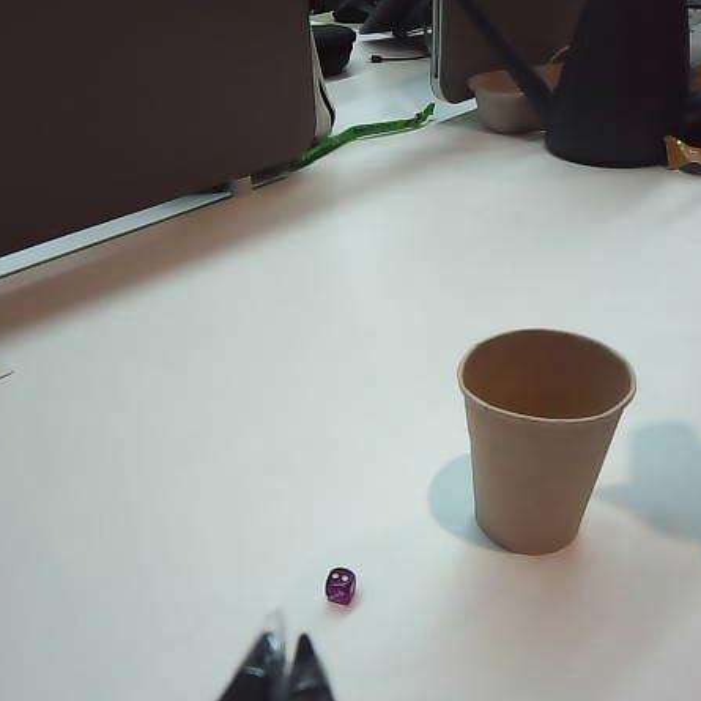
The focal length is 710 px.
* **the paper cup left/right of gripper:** Right
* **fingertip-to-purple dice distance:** 9.7 inches
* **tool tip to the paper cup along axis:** 7.2 inches
